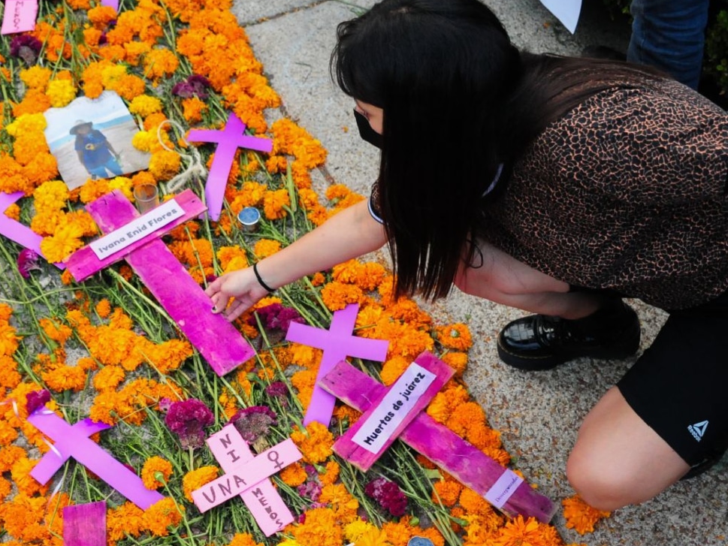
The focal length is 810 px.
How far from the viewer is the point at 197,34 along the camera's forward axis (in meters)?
3.06

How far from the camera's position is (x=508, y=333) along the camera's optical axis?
2319mm

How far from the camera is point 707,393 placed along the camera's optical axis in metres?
1.78

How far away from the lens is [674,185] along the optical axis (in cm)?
146

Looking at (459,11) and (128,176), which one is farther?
(128,176)

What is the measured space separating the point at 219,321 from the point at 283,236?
1.28ft

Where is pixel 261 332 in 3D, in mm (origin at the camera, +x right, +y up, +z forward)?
(-298, -172, 2349)

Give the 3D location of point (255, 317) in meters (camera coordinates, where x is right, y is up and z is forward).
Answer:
(-0.32, -0.13, 2.37)

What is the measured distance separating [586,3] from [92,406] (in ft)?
8.07

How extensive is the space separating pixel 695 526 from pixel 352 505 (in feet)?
2.85

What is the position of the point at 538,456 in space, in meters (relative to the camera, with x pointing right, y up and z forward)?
(0.47, -0.49, 2.18)

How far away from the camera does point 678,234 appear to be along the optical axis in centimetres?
163

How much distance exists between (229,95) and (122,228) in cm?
69

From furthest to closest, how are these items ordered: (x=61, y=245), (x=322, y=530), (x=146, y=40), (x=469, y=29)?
(x=146, y=40) → (x=61, y=245) → (x=322, y=530) → (x=469, y=29)

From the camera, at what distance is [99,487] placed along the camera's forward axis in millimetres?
2146

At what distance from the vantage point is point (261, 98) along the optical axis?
2.88m

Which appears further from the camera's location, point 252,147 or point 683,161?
point 252,147

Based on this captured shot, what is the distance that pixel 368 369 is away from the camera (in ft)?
7.62

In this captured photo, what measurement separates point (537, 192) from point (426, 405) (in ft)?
2.60

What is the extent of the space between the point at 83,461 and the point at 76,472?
3 centimetres

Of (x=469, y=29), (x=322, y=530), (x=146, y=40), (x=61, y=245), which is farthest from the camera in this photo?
(x=146, y=40)

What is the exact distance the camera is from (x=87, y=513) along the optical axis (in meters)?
2.04

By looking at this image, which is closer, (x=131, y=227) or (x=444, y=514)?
(x=444, y=514)
